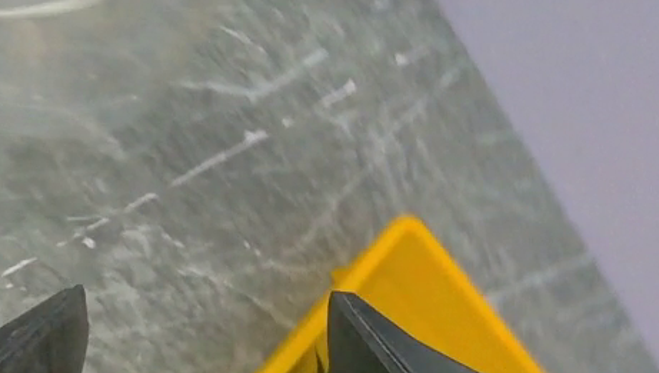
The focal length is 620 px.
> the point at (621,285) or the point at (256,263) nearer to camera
The point at (256,263).
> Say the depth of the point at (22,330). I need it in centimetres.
~10.3 cm.
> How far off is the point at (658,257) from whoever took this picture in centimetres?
~65.1 cm.
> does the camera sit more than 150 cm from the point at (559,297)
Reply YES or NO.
NO.
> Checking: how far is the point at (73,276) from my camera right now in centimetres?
~39.8 cm.
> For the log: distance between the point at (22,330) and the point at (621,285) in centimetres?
~69.0 cm.
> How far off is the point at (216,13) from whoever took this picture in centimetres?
~52.9 cm.
